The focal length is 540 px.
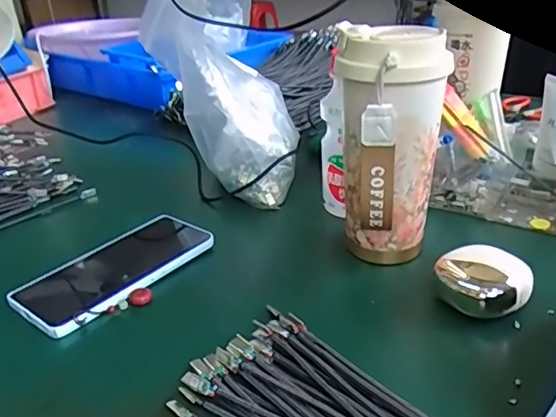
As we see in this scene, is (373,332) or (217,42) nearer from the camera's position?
(373,332)

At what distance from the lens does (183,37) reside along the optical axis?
0.55 metres

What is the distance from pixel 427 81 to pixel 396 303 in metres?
0.20

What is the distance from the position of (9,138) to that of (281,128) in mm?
344

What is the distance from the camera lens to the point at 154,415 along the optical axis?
0.33 m

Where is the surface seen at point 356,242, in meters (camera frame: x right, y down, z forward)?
(0.068, 0.029, 0.468)

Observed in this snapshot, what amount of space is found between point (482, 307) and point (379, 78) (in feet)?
0.58

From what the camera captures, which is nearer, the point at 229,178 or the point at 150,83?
the point at 229,178

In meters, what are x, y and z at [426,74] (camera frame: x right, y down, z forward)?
(0.105, -0.095, 0.384)

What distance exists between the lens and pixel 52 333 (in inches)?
15.62

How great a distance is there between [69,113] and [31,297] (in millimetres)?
562

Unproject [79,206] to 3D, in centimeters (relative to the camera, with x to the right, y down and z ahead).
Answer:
(-22.9, -0.3, 62.4)

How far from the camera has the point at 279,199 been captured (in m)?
0.57

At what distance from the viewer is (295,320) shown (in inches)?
15.31

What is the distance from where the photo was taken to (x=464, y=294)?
392 mm

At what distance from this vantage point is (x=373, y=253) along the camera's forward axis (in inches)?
18.26

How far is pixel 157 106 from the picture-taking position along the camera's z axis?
2.763 ft

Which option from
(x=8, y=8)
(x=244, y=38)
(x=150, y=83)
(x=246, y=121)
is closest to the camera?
(x=246, y=121)

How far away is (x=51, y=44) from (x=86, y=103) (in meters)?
0.14

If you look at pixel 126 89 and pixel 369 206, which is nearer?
pixel 369 206

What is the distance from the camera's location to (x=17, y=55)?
894mm

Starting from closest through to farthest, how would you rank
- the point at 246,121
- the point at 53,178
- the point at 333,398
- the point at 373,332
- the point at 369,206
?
the point at 333,398
the point at 369,206
the point at 373,332
the point at 246,121
the point at 53,178

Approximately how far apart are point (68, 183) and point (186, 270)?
24.5cm
